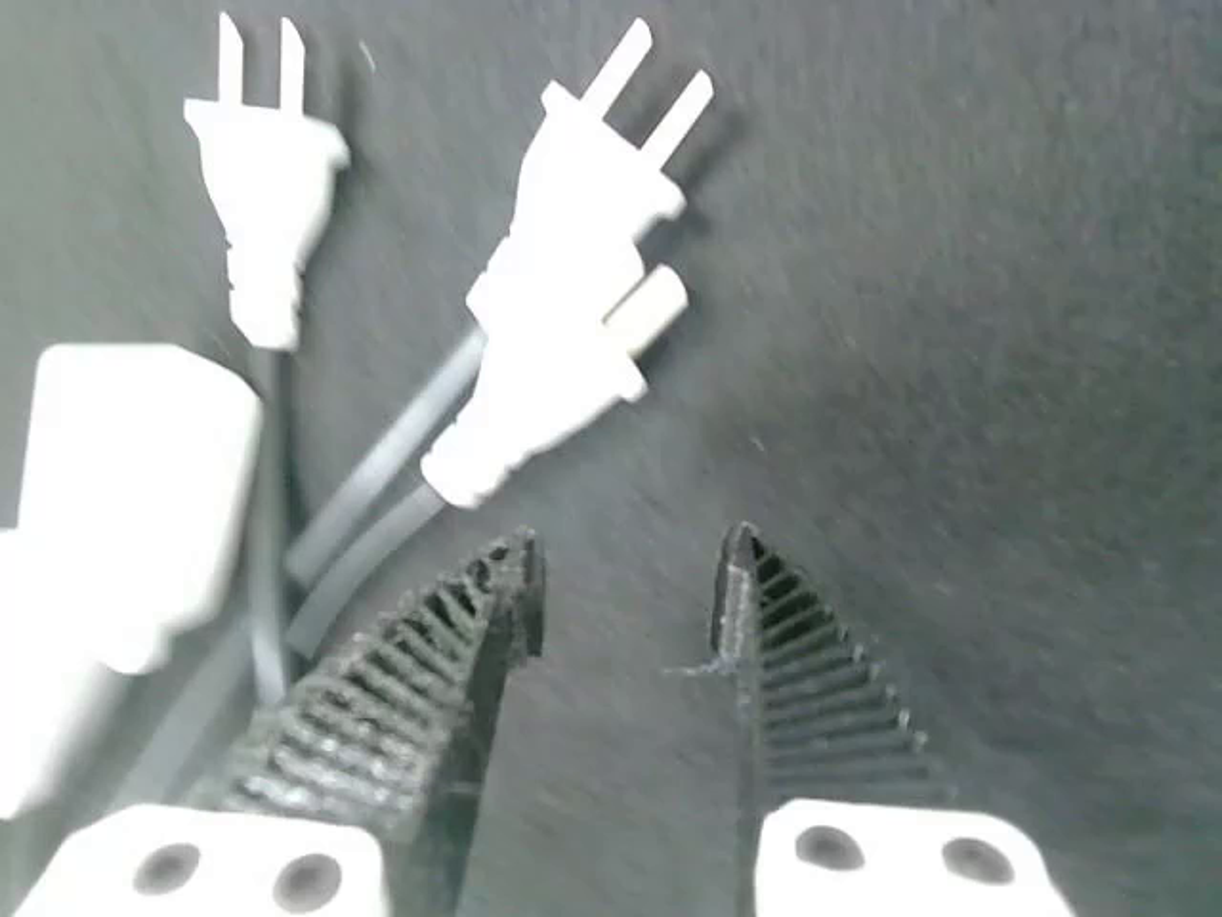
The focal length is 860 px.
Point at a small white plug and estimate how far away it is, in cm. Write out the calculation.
Position in the image: (270, 161)
Endpoints: (210, 192), (348, 160)
Size in the image = sqrt((348 - 210)^2 + (192 - 160)^2) = 142 px
True size: about 2.7 cm
Depth = focal length * true size / size in the image = 860 * 2.7 / 142 = 16.4 cm
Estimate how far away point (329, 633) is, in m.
0.167
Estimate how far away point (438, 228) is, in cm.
15.0
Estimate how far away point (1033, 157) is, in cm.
12.4
